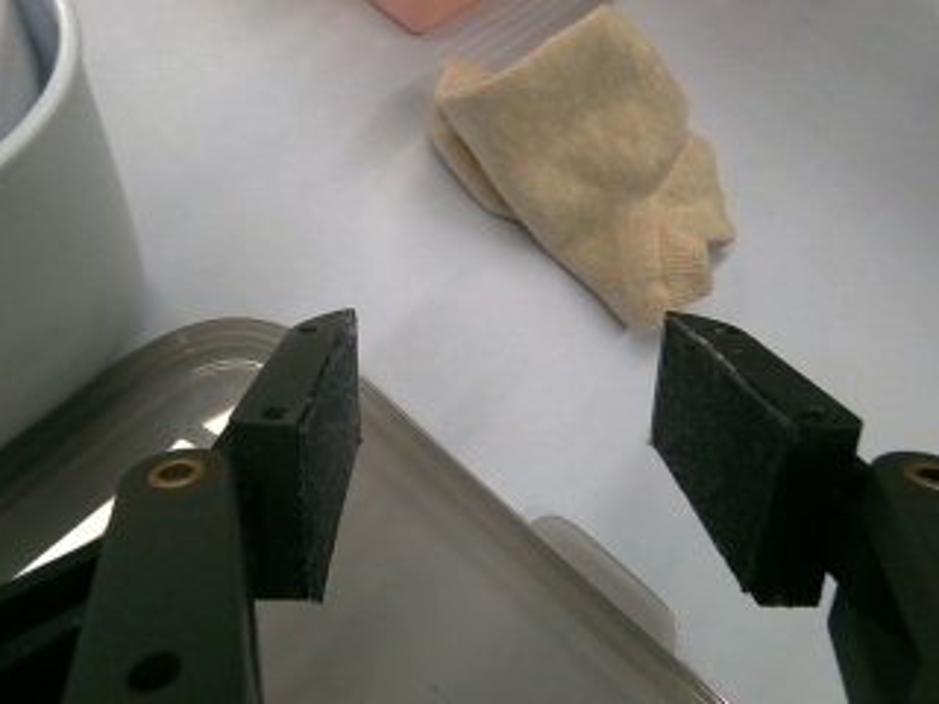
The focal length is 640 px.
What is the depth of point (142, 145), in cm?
18.1
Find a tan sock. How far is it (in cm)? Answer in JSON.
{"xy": [573, 154], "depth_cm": 17.2}
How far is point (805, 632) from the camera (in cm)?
15.9
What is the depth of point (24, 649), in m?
0.062
